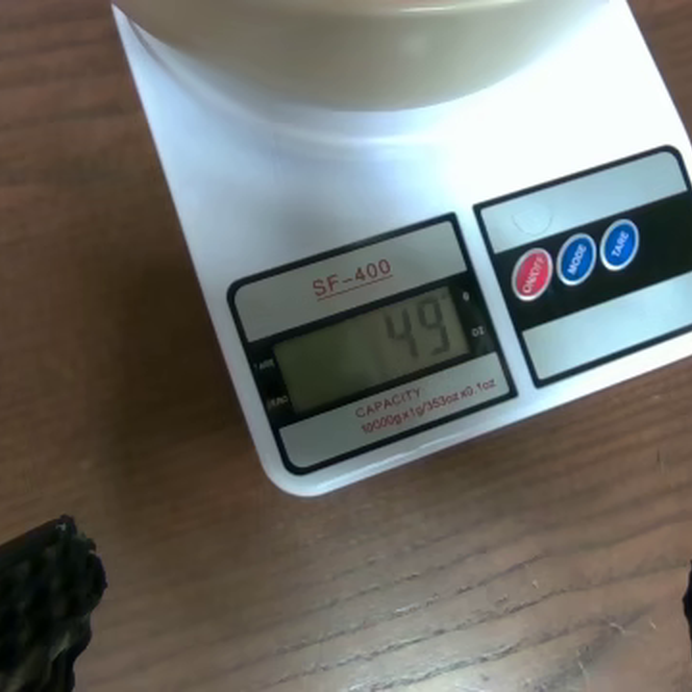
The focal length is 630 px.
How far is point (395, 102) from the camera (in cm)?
16.4
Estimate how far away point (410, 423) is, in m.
0.172
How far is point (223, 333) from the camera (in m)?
0.166
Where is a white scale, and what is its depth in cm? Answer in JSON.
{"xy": [460, 250], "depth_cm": 17.5}
